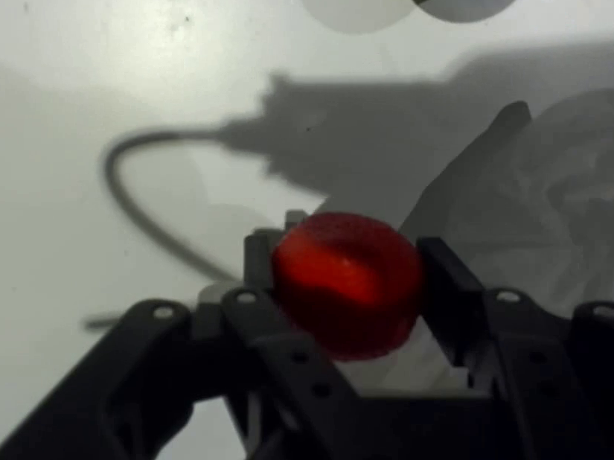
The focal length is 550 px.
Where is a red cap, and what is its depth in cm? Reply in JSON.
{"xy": [347, 265], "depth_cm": 14.6}
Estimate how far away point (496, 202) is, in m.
0.20
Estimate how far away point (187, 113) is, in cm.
22.7
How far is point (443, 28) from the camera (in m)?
0.21
